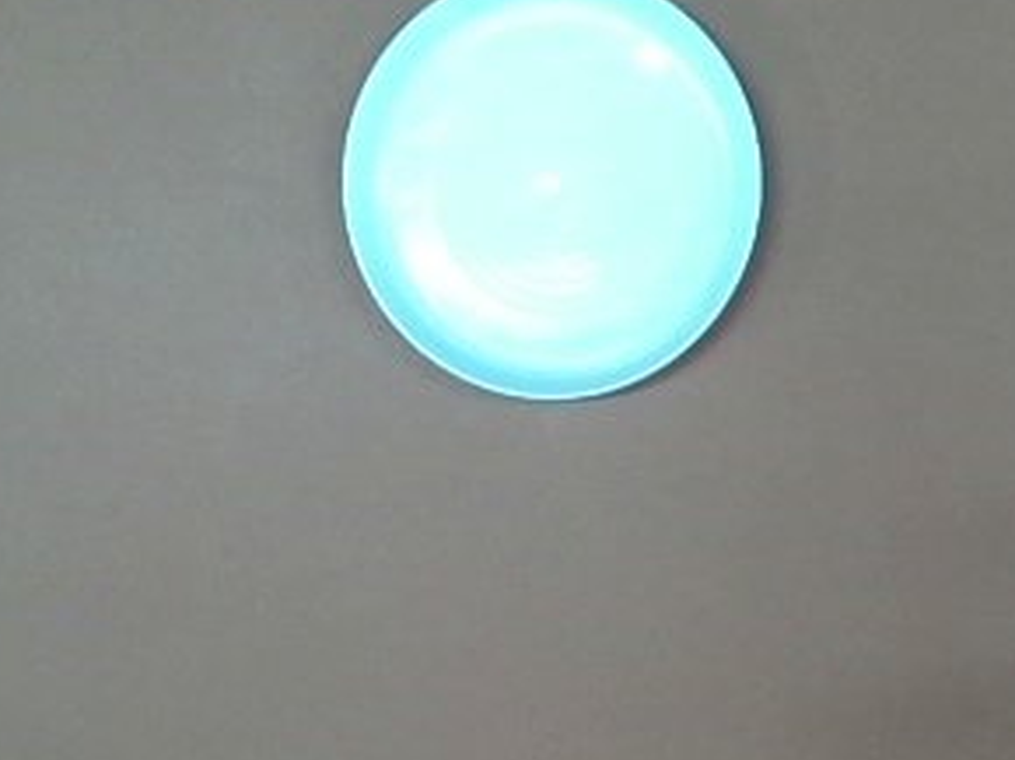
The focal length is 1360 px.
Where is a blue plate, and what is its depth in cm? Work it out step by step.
Location: (558, 183)
Endpoints: (341, 183), (764, 183)
Size in pixels = 764 - 341 = 423 px
Physical size ≈ 18.7 cm
Depth = focal length * physical size / size in pixels = 1360 * 18.7 / 423 = 60.1 cm
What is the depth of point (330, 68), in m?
0.61
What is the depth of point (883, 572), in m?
0.63
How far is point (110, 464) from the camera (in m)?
0.64
